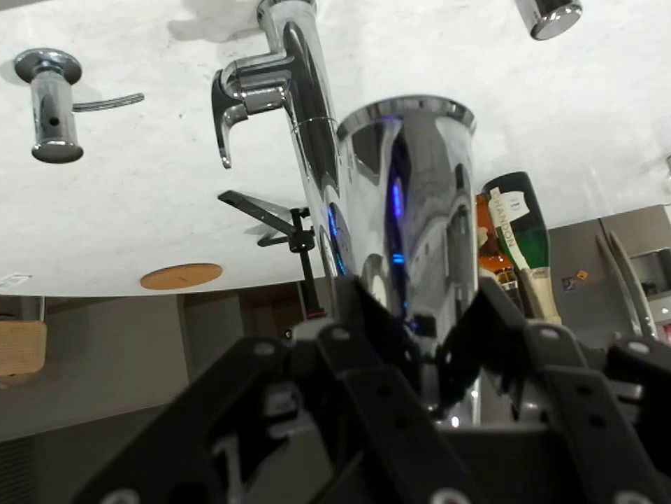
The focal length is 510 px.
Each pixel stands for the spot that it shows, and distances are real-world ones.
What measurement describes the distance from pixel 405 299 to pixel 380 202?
1.22 inches

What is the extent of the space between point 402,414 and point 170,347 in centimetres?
553.3

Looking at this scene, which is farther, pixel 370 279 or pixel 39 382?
pixel 39 382

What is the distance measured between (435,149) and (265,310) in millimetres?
6679

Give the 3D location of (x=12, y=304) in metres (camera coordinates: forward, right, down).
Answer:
(3.374, -2.170, 0.355)

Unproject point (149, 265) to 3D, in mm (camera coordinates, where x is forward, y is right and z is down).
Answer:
(1133, -417, 31)

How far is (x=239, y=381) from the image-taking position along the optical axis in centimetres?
10.6

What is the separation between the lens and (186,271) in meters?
1.244

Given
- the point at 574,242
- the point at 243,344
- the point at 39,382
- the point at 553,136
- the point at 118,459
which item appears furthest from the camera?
the point at 39,382

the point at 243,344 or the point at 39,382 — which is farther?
the point at 39,382

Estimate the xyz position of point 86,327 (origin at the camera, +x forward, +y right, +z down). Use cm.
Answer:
(516.1, -254.7, 77.6)

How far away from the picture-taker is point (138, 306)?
526.3 centimetres

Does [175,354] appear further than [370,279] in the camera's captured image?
Yes

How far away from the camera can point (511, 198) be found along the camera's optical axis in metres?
1.095

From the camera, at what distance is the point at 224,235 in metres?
1.054

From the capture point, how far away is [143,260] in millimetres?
1087

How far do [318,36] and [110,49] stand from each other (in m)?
0.181

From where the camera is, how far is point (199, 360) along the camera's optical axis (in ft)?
19.425

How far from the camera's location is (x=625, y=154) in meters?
1.160

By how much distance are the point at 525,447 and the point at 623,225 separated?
487.7cm

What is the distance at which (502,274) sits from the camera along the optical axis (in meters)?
1.175

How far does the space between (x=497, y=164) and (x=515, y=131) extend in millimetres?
165

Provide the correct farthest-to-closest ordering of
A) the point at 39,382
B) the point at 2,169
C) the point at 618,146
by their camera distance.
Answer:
the point at 39,382 → the point at 618,146 → the point at 2,169
